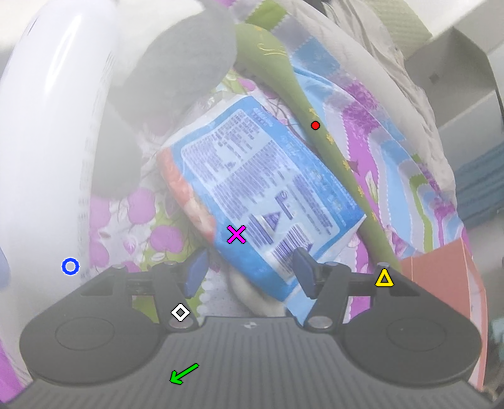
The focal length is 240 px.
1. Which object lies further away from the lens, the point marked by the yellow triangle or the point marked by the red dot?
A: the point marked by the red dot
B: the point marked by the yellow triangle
A: the point marked by the red dot
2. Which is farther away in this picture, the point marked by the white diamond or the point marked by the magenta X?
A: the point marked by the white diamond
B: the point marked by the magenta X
B: the point marked by the magenta X
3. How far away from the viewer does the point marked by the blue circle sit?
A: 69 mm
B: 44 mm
A: 69 mm
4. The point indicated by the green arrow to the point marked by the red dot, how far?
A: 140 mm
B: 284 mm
B: 284 mm
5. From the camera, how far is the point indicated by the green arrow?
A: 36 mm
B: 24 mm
A: 36 mm
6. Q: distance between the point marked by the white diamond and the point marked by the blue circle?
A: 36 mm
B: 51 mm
B: 51 mm
